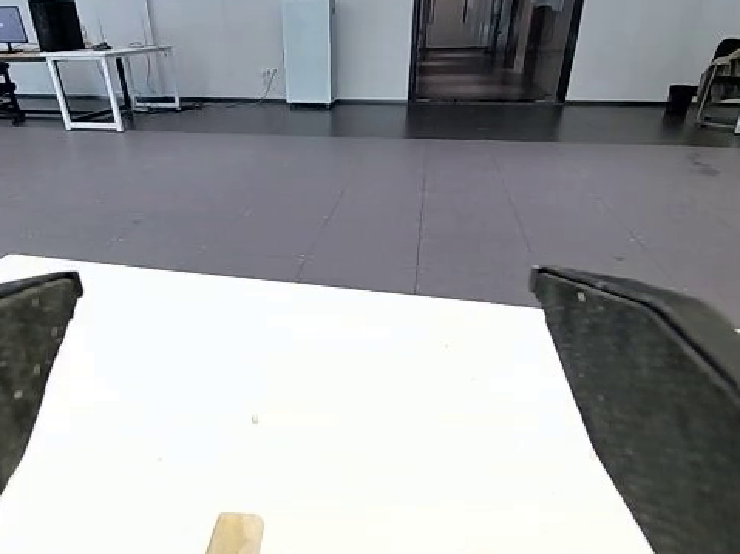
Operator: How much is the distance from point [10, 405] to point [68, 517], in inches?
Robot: Measured in 3D, the distance from point [10, 405] to point [68, 517] is 9.3 in.
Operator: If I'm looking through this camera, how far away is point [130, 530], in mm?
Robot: Point [130, 530] appears at a camera distance of 246 mm.
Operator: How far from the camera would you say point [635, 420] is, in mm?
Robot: The z-distance from the camera to point [635, 420] is 73 mm.
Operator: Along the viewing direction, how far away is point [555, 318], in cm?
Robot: Along the camera's viewing axis, point [555, 318] is 9.3 cm out.
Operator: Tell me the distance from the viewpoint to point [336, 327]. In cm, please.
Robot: Along the camera's viewing axis, point [336, 327] is 41.3 cm out.
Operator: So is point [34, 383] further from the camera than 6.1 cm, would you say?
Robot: Yep
